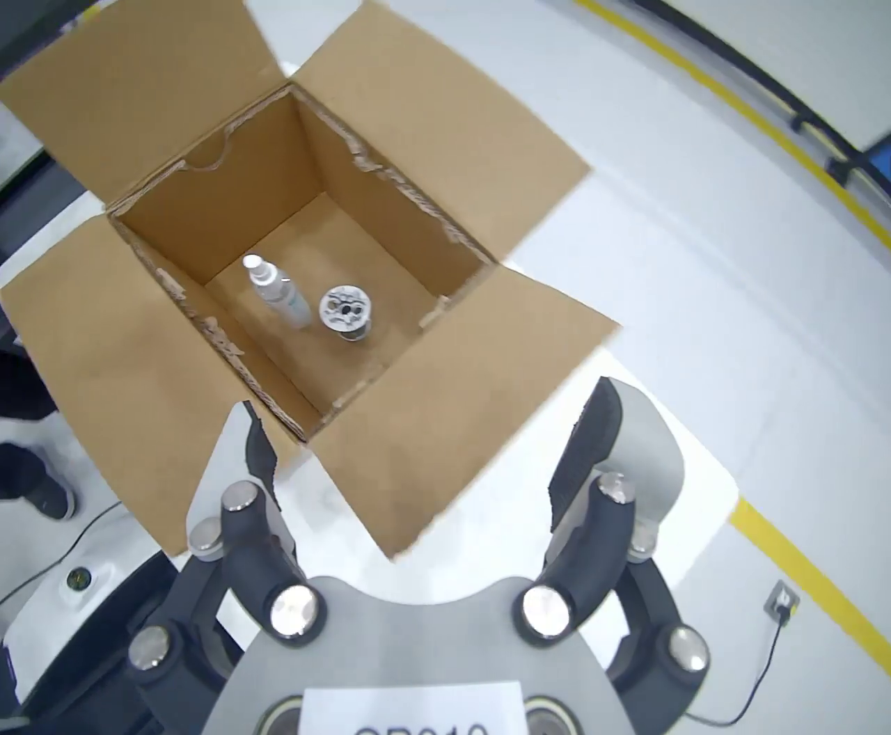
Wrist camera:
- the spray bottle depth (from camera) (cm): 34.8
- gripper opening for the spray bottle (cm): 3.7
